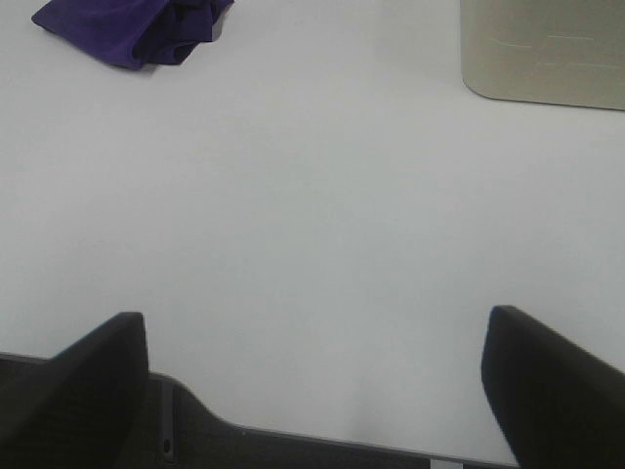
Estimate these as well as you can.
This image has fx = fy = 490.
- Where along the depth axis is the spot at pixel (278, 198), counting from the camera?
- 41.5 cm
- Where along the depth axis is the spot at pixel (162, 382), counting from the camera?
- 33.5 cm
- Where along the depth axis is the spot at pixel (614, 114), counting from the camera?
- 46.3 cm
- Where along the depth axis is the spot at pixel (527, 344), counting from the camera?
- 9.9 cm
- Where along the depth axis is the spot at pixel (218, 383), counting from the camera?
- 33.3 cm
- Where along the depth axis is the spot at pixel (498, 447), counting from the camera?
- 31.1 cm
